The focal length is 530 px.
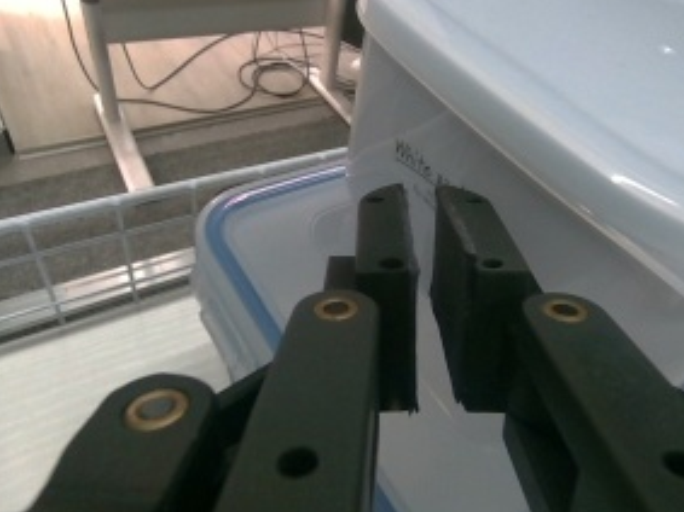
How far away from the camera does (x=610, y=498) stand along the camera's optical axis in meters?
0.048

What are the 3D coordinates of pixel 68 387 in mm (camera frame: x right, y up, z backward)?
(-90, -44, -182)

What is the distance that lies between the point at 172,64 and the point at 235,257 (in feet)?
6.583

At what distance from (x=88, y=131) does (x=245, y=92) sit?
0.540 meters

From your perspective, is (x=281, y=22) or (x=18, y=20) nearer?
(x=281, y=22)

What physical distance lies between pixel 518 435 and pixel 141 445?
5.0 cm

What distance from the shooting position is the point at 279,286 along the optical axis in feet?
0.457

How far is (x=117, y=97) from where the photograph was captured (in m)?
1.591

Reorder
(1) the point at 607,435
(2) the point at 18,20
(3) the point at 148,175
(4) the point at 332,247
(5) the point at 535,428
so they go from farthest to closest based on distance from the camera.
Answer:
(2) the point at 18,20 → (3) the point at 148,175 → (4) the point at 332,247 → (5) the point at 535,428 → (1) the point at 607,435

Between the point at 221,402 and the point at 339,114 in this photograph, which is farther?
the point at 339,114

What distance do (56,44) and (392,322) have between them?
223.4cm

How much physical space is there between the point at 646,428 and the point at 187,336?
17.4 cm

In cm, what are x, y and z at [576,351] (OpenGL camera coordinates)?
(2.9, -1.2, -6.4)

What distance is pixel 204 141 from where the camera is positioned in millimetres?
1681

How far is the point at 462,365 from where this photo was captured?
8.3 cm

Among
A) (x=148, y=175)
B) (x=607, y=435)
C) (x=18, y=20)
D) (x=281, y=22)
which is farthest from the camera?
(x=18, y=20)

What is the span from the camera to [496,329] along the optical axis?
80mm

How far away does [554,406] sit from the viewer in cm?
6.1

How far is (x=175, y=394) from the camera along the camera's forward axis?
6.2 centimetres

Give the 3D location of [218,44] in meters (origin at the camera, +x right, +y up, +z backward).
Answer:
(-0.483, 0.836, -2.094)

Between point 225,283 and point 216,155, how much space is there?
157.3 centimetres

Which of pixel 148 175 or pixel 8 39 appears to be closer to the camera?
pixel 148 175

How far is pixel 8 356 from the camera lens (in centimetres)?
18.7
